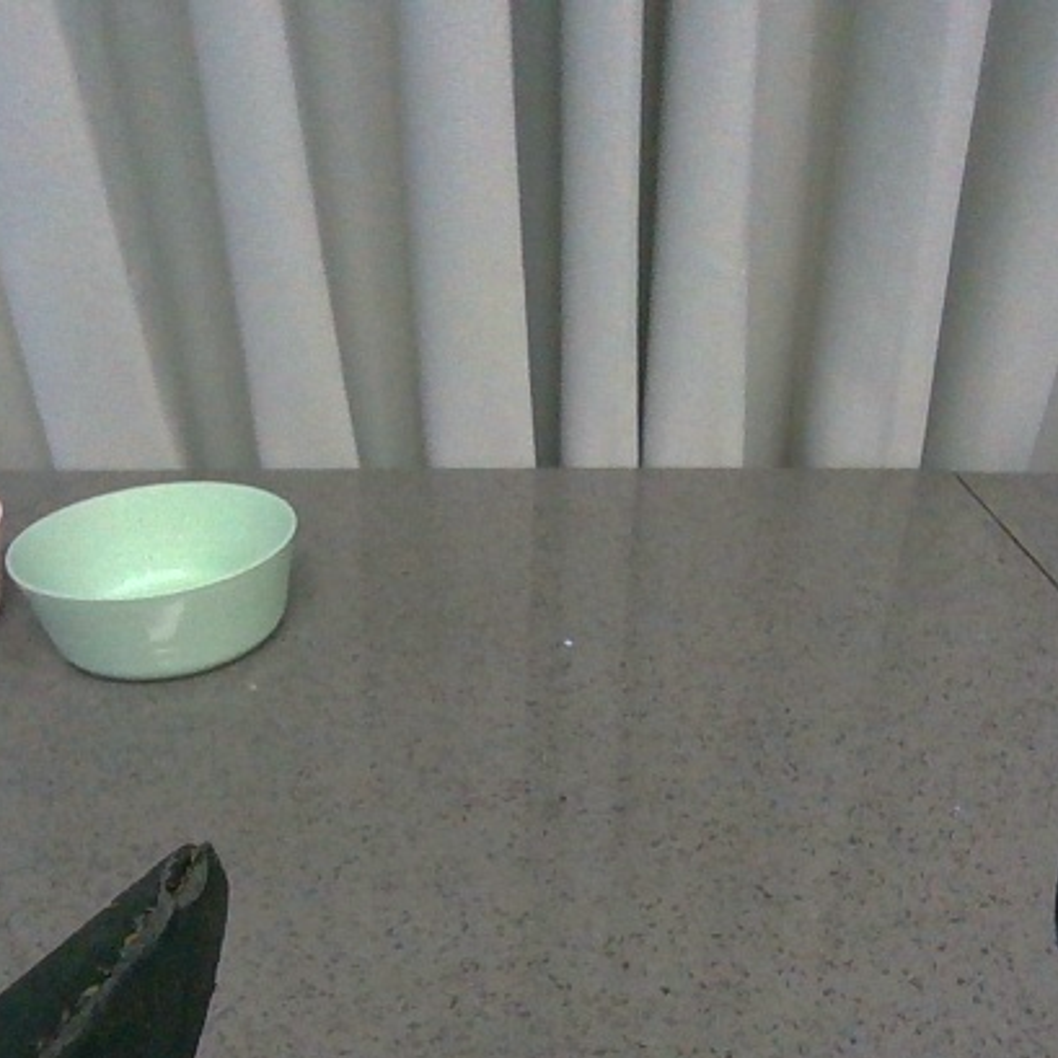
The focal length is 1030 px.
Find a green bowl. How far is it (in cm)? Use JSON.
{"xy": [148, 614], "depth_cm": 39.6}
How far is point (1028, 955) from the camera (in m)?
0.29
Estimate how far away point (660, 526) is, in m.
0.55
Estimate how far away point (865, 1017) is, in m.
0.27
